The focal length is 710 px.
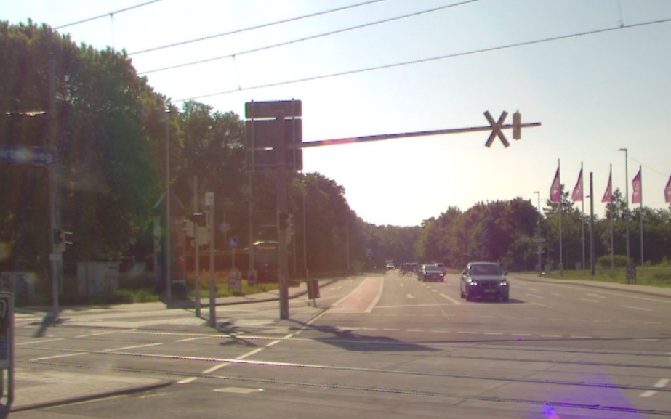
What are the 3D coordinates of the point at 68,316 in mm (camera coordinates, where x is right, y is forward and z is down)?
(-8904, 26132, 3567)

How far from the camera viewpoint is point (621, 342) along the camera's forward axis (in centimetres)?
1375

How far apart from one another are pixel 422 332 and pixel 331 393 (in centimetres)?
781

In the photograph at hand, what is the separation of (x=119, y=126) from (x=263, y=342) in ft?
137

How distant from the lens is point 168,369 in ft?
40.1

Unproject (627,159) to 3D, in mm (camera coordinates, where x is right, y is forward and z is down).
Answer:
(19364, 45453, -3315)

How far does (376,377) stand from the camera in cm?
1047

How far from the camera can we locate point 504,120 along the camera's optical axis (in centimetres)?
2259

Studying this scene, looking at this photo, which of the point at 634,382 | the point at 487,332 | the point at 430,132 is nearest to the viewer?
the point at 634,382

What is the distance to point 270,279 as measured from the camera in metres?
57.8

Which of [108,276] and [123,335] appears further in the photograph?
[108,276]

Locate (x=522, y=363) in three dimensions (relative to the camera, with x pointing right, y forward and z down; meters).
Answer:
(3.10, 11.46, 2.46)

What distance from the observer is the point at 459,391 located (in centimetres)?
913

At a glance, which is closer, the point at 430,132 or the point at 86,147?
the point at 430,132

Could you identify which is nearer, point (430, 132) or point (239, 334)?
point (239, 334)

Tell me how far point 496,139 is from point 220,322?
997cm

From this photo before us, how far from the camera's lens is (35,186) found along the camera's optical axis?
5593 centimetres

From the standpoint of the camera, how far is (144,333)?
61.9ft

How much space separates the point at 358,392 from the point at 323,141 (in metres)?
14.0

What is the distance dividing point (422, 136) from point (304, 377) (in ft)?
42.9

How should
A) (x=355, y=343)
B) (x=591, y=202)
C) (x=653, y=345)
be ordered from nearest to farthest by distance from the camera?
(x=653, y=345)
(x=355, y=343)
(x=591, y=202)

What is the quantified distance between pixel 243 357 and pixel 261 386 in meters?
3.37

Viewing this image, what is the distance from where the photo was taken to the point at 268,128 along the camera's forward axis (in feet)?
76.6
